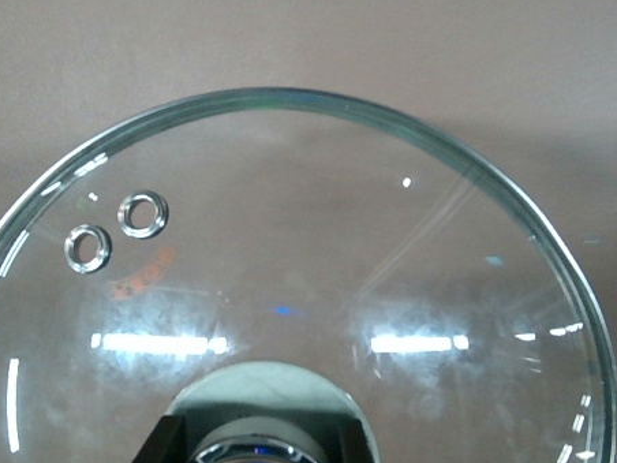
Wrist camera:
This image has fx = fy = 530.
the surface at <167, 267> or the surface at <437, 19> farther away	the surface at <437, 19>
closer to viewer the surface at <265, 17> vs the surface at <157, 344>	the surface at <157, 344>
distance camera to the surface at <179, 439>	14.6 cm
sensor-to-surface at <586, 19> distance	29.4 cm
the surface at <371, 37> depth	30.3 cm
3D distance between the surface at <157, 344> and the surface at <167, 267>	3.1 cm
